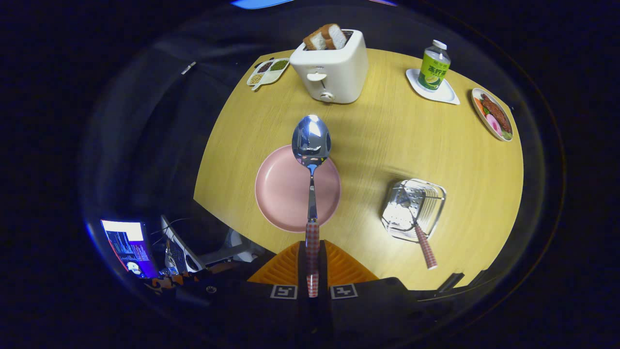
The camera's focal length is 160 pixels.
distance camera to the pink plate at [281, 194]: 362 mm.
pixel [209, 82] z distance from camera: 582 mm.
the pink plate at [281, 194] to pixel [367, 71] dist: 434 mm.
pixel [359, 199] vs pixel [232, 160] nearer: Pixel [359, 199].
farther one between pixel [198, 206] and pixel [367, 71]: Pixel [198, 206].
